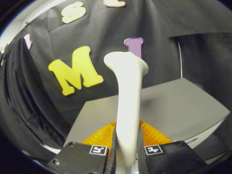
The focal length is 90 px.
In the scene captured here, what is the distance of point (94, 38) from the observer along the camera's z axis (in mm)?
529

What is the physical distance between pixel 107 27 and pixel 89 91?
52.4 centimetres

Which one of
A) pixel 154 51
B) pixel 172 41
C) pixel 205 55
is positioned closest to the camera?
pixel 205 55

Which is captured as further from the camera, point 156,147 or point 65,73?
point 65,73

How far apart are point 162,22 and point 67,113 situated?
3.501ft

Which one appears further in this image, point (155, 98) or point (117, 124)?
point (155, 98)

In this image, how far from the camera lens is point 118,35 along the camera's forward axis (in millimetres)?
524

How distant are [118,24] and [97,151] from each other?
0.685 m

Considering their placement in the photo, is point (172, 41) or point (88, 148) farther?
point (172, 41)

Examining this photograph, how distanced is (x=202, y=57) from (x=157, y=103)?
0.392m

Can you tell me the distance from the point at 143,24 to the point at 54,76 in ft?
2.468

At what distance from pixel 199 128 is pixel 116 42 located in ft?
2.107

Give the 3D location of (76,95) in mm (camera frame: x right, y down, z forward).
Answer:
(-299, 77, 662)

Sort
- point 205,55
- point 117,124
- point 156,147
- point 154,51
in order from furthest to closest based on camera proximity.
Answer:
point 154,51
point 205,55
point 117,124
point 156,147

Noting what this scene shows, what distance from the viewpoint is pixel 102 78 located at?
64.1cm

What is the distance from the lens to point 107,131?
11.1 cm

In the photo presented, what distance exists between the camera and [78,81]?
0.626 metres

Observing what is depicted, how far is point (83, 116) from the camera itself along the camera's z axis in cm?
35.3

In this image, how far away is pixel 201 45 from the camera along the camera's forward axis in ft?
0.895

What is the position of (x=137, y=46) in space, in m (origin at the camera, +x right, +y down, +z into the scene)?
(0.131, -0.305, 0.554)

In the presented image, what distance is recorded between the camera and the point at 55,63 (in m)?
0.548

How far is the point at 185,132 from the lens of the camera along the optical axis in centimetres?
14.9

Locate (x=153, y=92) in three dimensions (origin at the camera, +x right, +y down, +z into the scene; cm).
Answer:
(15.6, 2.8, 36.7)
